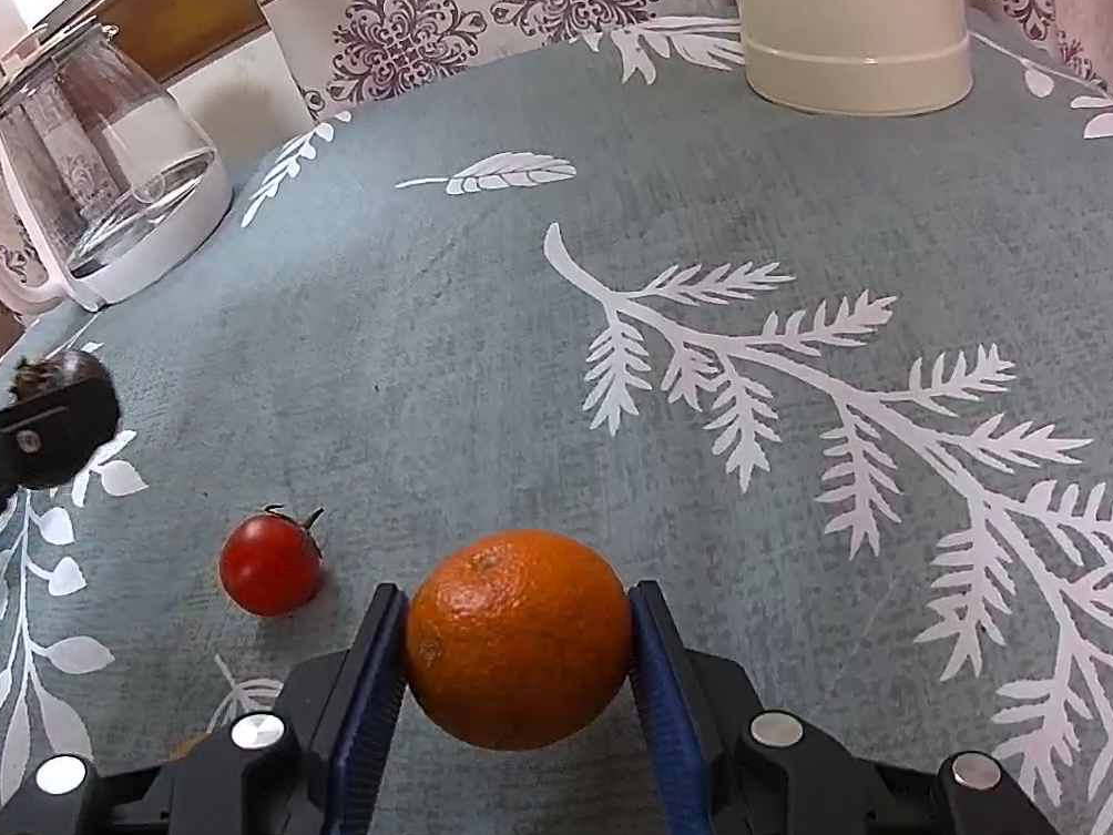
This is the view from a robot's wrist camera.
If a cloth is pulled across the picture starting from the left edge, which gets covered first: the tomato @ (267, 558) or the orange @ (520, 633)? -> the tomato
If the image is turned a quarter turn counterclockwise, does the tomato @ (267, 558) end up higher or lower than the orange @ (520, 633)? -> lower
